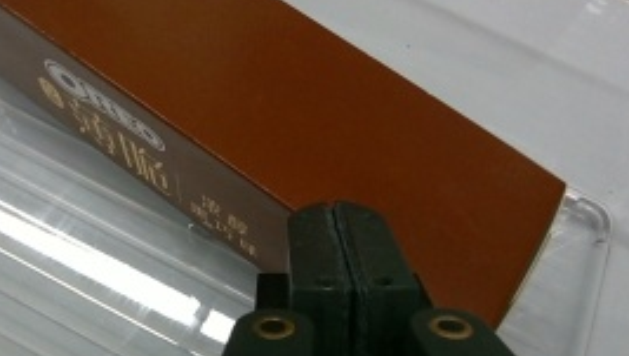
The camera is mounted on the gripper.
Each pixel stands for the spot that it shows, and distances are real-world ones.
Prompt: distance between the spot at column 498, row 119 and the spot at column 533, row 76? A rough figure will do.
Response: about 0.03 metres

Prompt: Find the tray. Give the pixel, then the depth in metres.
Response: column 3, row 248, 0.15 metres

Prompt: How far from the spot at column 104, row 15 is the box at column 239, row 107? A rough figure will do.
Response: about 0.04 metres

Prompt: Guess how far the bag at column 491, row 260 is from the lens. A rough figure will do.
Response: The camera can't see the bag from here.

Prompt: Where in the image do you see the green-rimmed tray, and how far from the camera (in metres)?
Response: I can't spot any green-rimmed tray.

